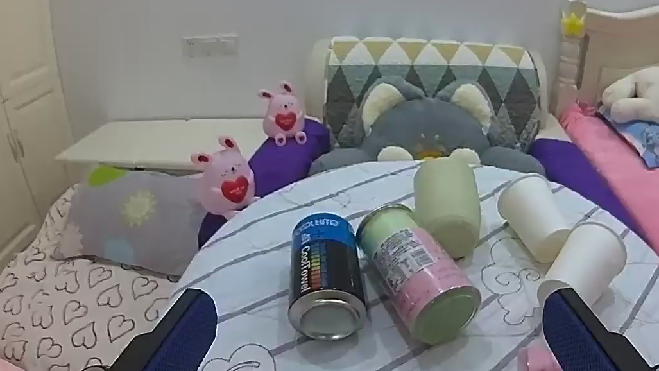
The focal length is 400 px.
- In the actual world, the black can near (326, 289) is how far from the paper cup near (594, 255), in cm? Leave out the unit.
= 24.5
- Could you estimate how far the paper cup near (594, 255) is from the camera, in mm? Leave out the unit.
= 326
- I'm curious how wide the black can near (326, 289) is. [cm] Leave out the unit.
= 6.0
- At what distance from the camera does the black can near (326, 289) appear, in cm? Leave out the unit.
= 30.0
